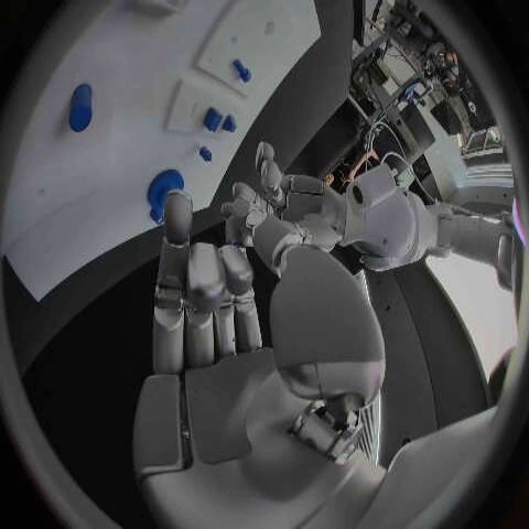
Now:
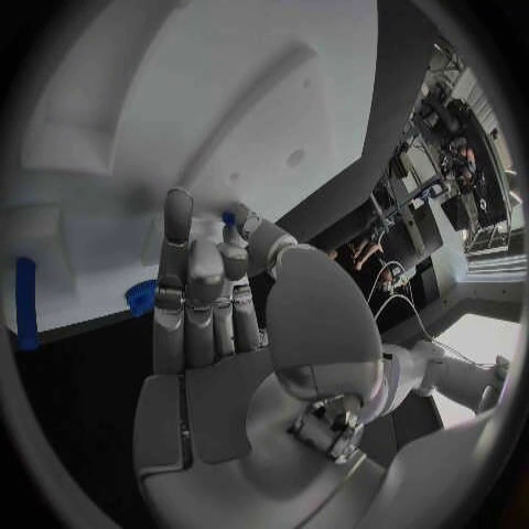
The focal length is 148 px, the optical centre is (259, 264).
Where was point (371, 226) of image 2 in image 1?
[362, 136]
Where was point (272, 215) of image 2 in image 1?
[262, 90]
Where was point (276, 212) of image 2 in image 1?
[264, 87]
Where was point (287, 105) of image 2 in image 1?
out of view
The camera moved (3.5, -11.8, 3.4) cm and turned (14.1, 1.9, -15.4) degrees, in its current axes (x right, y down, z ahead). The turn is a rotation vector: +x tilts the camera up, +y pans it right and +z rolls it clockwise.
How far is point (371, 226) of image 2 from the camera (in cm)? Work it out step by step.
In image 1: (362, 136)
Lens distortion: too large to triangulate
Depth ≈ 114.0 cm
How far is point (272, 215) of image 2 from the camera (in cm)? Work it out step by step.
In image 1: (262, 90)
Lens distortion: too large to triangulate
Depth ≈ 19.7 cm
